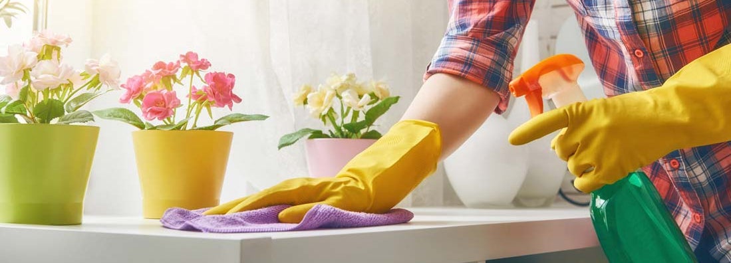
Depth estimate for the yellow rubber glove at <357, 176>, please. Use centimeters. 127.6 centimeters
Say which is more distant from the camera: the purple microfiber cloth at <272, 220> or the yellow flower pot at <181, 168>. The yellow flower pot
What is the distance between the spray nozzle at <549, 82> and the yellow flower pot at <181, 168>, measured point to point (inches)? 17.3 inches
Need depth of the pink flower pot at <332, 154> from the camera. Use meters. 1.698 meters
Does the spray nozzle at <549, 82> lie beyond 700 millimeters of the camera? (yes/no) Yes
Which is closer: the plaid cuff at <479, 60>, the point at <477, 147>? The plaid cuff at <479, 60>
